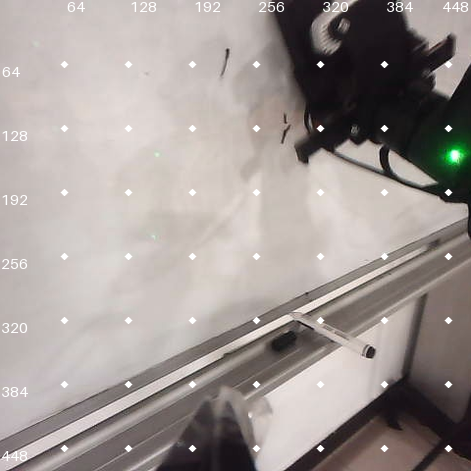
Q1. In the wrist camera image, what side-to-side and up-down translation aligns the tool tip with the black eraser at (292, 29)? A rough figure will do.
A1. right: 4 centimeters / up: 5 centimeters

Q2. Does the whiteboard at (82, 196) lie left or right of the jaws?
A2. left

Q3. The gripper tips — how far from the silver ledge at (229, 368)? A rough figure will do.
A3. 45 centimeters

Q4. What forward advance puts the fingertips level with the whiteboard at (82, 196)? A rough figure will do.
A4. 25 centimeters

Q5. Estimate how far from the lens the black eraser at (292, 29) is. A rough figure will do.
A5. 40 centimeters

